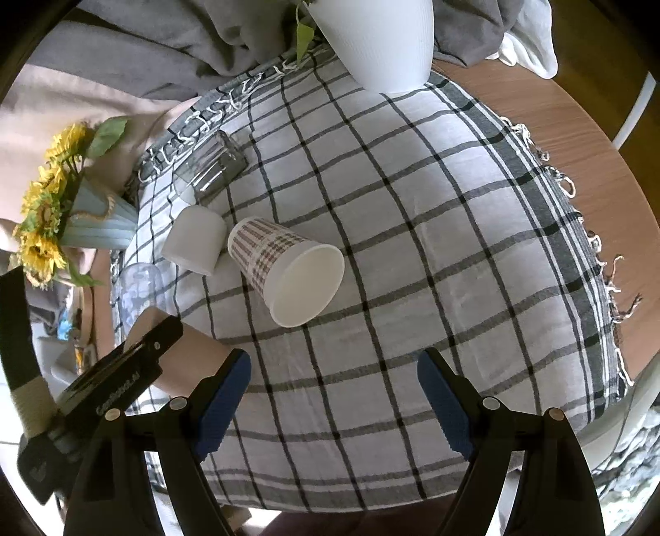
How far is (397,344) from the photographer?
7.78 inches

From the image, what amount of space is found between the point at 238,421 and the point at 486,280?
0.914 feet

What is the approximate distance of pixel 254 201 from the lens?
0.278 meters

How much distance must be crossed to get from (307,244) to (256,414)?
0.179m

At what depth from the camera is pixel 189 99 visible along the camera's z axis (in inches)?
13.52

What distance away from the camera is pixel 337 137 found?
259mm

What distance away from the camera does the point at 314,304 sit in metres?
0.213

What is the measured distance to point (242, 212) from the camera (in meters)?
0.281

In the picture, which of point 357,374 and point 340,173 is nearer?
point 357,374

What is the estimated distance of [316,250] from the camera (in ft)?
0.582

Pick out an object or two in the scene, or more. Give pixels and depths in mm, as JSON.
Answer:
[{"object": "checked paper cup", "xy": [285, 268], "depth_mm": 167}]

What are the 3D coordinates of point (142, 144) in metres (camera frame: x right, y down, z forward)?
(-0.388, -0.282, 0.348)

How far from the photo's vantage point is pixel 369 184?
0.233 m

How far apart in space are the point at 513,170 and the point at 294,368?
0.286 meters

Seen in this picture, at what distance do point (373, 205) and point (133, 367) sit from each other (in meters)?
0.227

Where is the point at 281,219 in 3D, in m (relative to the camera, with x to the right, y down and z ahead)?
(-0.055, -0.067, 0.259)

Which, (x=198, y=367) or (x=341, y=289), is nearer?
(x=198, y=367)
